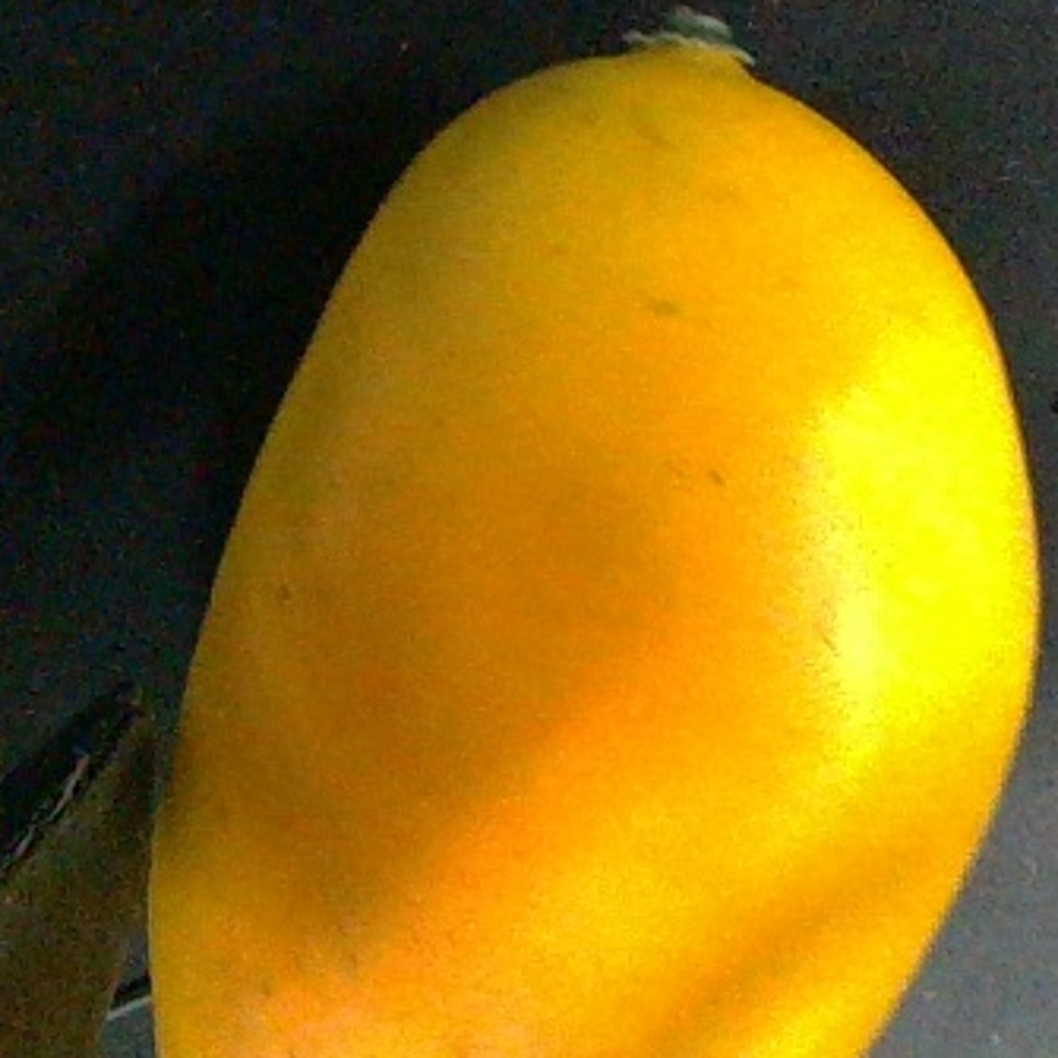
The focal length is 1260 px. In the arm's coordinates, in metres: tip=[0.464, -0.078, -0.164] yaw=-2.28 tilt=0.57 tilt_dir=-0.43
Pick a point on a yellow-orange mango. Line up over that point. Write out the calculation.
Yellow-orange mango: pixel (601, 601)
Spot straight below the gripper: (668, 739)
Gap right in the image ≈ -0.003 m
Gap up in the image ≈ 0.014 m
Image right, in the arm's axes = (cos(yaw), sin(yaw)) = (cos(-2.28), sin(-2.28)) = (-0.651, -0.759)
Image up, in the arm's axes = (-sin(yaw), cos(yaw)) = (0.759, -0.651)
Move = gap right × image right + gap up × image up = -0.003 × (-0.651, -0.759) + 0.014 × (0.759, -0.651) = (0.013, -0.007) m
Target = tip + move = (0.464, -0.078) + (0.013, -0.007) = (0.477, -0.085) m
Distance to move = √(0.013² + (-0.007)²) = 0.015 m
Lined up to begin with (within 0.02 m)? 0.015 < 0.02, so yes
